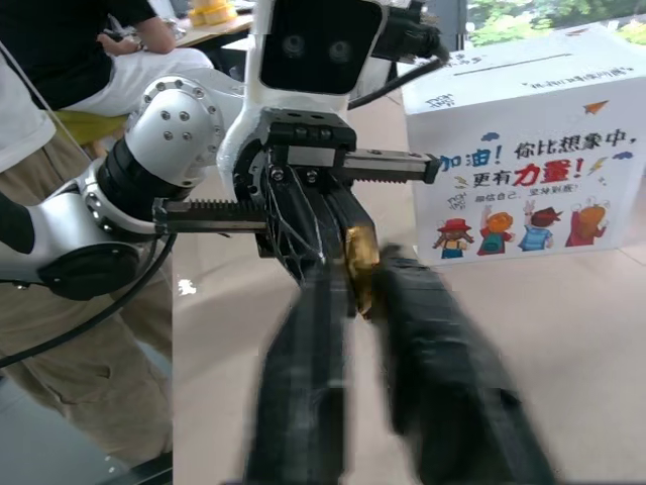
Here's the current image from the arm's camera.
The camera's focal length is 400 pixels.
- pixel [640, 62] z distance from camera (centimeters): 26.7
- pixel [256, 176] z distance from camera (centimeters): 17.1
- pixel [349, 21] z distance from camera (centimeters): 14.8
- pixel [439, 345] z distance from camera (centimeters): 6.3
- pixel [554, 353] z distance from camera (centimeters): 26.9
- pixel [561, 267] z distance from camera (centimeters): 32.6
